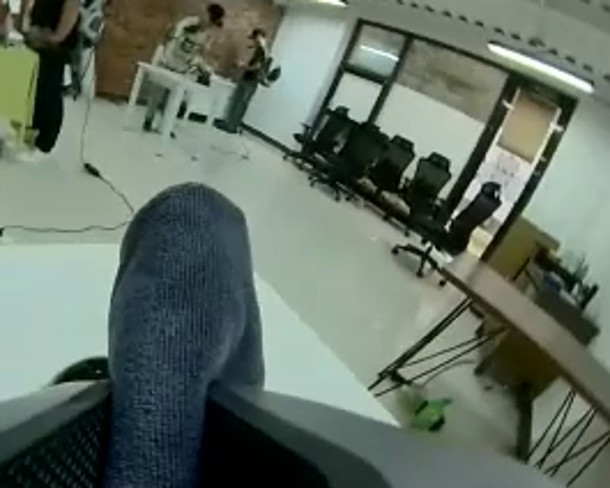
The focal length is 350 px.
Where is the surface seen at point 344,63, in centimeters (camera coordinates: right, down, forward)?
(74.3, -274.6, 525.5)

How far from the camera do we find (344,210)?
4.38m

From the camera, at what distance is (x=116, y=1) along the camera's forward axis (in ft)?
11.03

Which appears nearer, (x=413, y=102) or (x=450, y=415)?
(x=450, y=415)

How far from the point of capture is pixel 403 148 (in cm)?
506.5

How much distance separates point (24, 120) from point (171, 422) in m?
2.17

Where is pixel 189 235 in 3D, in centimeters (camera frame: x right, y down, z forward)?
(-3.3, -0.2, 9.9)

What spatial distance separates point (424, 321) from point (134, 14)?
15.670 ft

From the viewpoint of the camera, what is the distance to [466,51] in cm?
460.8

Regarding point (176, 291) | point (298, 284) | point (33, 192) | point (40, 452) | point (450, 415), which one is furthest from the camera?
point (298, 284)

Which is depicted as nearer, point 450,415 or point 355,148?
point 450,415

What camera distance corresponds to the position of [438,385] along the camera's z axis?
2081 millimetres

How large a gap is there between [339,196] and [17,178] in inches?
152.55

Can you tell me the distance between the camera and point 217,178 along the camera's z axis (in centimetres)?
322.0

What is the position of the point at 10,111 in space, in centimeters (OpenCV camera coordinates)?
(-156.2, -74.5, 135.7)

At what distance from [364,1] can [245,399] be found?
610.2 centimetres

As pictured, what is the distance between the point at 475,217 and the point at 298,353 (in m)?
3.61

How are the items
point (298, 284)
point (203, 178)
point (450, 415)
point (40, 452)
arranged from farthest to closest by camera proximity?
point (203, 178), point (298, 284), point (450, 415), point (40, 452)

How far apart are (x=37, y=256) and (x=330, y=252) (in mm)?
2808

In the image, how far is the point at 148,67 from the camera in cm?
294.0

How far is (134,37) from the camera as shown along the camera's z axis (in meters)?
3.83

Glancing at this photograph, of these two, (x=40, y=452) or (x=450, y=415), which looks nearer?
(x=40, y=452)

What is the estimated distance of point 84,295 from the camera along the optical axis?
0.954 feet
